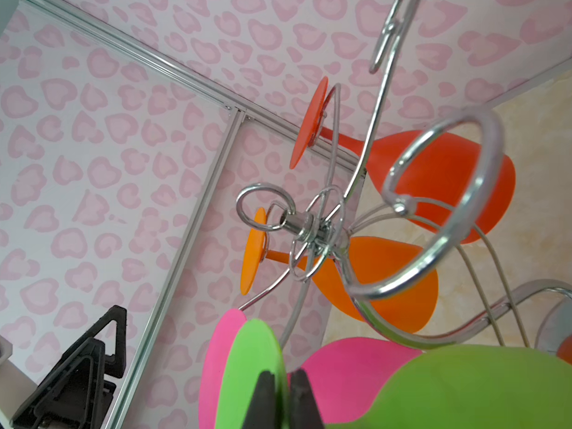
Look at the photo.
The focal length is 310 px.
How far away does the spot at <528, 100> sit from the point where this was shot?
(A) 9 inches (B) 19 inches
(B)

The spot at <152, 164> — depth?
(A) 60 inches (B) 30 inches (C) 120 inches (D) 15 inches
(B)

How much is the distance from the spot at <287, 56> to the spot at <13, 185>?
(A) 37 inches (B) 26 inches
(B)

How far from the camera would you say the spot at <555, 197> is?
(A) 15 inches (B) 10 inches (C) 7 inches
(A)

